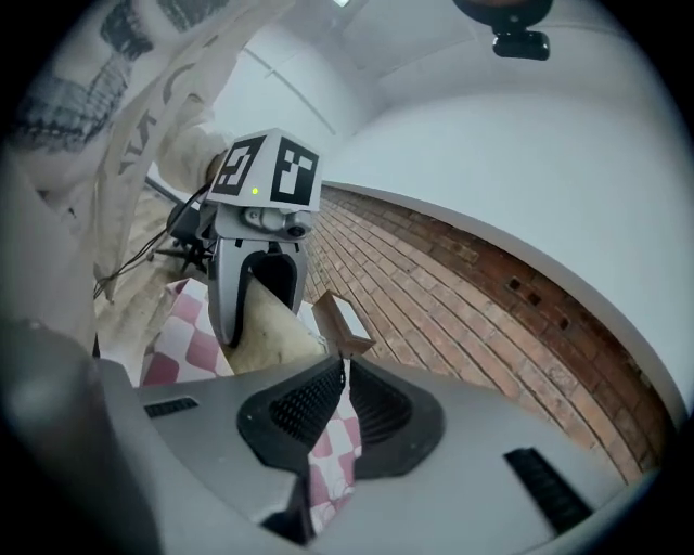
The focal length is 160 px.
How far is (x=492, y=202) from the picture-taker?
0.393 metres

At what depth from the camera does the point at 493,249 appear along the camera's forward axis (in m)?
0.459

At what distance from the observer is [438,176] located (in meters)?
0.593

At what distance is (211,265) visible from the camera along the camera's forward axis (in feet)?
0.389

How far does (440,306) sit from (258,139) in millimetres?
596

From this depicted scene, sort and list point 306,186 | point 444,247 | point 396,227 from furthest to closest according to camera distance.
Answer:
point 396,227 > point 444,247 > point 306,186

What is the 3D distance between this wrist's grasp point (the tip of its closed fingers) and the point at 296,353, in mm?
33

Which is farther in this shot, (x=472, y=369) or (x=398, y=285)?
(x=398, y=285)

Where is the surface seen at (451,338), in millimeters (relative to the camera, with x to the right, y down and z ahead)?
(311, 190, 441)

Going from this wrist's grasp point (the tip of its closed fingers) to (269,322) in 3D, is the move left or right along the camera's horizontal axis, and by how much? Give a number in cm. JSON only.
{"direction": "left", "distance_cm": 6.1}

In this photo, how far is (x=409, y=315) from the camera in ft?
1.851

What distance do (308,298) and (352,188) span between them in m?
0.868

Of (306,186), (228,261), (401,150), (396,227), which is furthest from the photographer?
(401,150)

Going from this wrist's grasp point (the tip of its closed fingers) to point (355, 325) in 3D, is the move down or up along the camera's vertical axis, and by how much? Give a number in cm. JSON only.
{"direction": "down", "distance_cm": 9.2}

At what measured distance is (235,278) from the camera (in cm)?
12.6

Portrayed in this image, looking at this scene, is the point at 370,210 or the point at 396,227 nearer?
the point at 396,227

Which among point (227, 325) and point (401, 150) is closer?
point (227, 325)

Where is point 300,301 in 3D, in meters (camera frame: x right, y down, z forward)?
(-0.064, 0.032, 0.206)

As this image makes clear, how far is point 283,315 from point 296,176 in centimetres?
12.4

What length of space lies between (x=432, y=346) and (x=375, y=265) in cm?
44.2

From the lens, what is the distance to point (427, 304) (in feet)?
1.777

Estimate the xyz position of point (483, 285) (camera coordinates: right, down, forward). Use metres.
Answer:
(0.427, 0.028, 0.444)

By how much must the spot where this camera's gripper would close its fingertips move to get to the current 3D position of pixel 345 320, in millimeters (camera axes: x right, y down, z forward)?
(-7, 71, 352)

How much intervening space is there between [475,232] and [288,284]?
599 millimetres

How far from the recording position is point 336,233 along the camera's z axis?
3.808ft

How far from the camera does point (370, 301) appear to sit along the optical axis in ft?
2.302

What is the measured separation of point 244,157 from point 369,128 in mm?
2383
